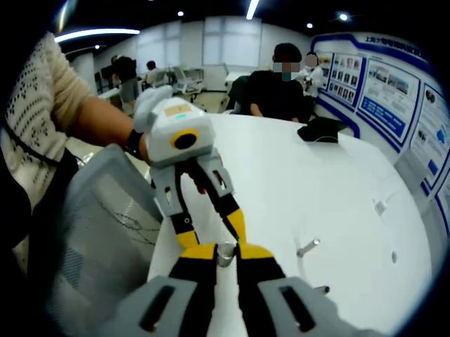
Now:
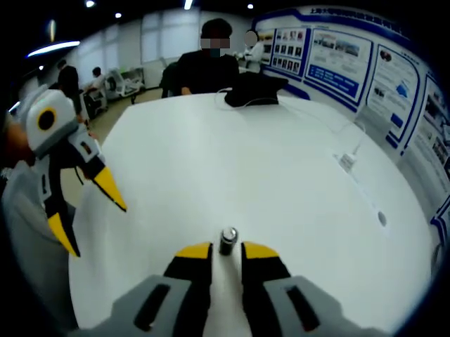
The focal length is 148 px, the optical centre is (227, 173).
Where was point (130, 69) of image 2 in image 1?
[190, 68]
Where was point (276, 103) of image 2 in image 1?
[337, 142]
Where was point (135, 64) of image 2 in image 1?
[196, 64]
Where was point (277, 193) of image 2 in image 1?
[332, 222]
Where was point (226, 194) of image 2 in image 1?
[303, 217]
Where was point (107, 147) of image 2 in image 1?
hidden
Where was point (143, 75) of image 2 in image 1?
[203, 76]
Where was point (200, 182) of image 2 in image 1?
[286, 205]
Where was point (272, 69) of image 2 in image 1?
[328, 94]
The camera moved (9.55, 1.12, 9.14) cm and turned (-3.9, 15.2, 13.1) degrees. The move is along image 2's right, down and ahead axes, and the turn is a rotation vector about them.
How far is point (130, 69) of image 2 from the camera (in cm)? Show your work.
Match in image 1: (190, 68)
Lens distortion: too large to triangulate
Depth ≈ 266.9 cm
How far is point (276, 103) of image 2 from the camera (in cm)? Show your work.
Match in image 1: (337, 142)
Lens distortion: too large to triangulate
Depth ≈ 53.7 cm
